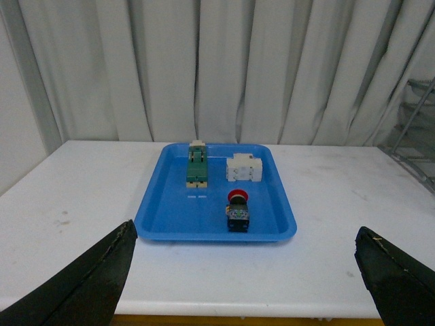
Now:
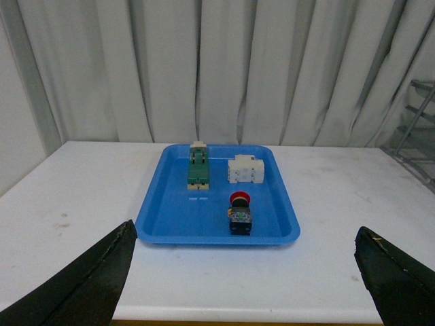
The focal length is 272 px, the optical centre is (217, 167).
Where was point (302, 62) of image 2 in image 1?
[299, 62]
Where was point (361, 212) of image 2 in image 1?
[357, 210]
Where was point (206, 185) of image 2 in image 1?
[205, 183]
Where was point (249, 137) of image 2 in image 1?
[248, 136]
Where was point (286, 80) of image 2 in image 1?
[284, 79]
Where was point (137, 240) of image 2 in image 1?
[137, 239]
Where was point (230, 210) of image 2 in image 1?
[227, 207]
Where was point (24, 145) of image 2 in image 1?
[25, 144]
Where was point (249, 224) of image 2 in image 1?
[247, 221]
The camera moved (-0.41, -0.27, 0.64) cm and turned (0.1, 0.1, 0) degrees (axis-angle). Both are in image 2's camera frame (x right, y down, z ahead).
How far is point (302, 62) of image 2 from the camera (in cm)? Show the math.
Same point in image 1: (299, 62)
Lens distortion: small
Without the rotation = (299, 62) rotated by (-0.1, -0.1, 0) degrees = (298, 63)
Parallax in x = 298 - 302 = -4 px, too small to triangulate
Estimated depth ~ 61.4 cm
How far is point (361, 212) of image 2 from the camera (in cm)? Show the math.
Same point in image 1: (357, 210)
Lens distortion: small
Without the rotation = (357, 210) rotated by (-0.1, -0.1, 0) degrees = (356, 210)
Parallax in x = 356 - 361 = -5 px, too small to triangulate
Estimated depth ~ 51.5 cm
